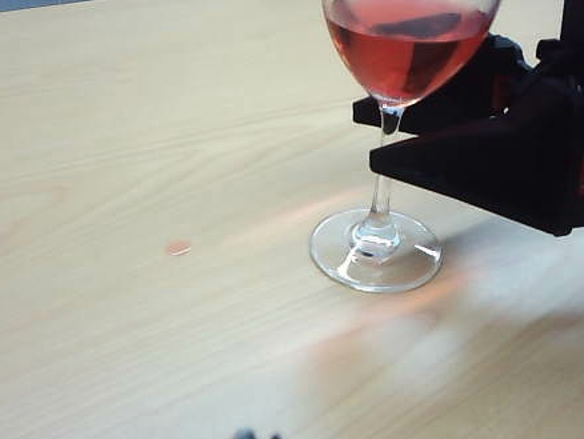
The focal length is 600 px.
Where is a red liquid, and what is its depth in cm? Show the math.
Location: (402, 43)
Opposite edges: (335, 44), (475, 50)
Size in pixels = sqrt((475 - 335)^2 + (50 - 44)^2) = 140 px
Actual size ≈ 5.3 cm
Distance from the camera = focal length * actual size / size in pixels = 600 * 5.3 / 140 = 22.7 cm
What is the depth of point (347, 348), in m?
0.283
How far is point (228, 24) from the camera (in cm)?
65.1
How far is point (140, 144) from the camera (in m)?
0.431
